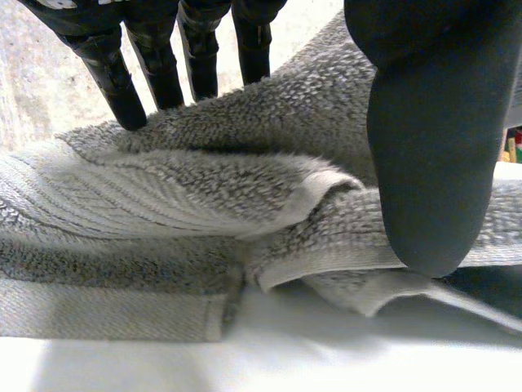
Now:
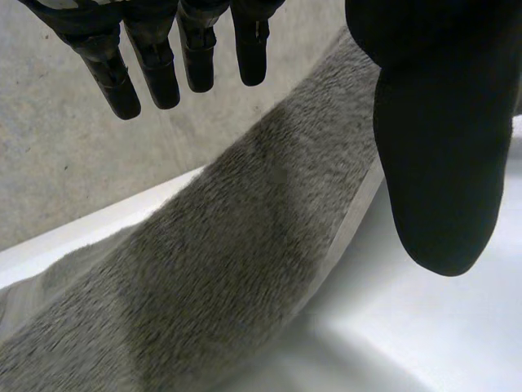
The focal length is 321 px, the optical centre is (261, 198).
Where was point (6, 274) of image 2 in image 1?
out of view
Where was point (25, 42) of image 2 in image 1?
out of view
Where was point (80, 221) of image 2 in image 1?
out of view
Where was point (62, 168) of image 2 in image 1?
out of view
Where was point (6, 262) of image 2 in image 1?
out of view
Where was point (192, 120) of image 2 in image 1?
[49, 109]
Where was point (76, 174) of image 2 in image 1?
out of view
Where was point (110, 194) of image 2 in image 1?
out of view
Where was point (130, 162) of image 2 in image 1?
out of view
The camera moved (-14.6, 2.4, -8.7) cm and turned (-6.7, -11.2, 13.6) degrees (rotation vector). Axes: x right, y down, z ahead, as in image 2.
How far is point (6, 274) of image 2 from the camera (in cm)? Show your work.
Match in image 1: out of view, so can't triangulate
Estimated depth ≈ 42.9 cm
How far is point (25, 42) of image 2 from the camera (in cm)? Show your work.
Match in image 1: out of view, so can't triangulate
Estimated depth ≈ 54.6 cm
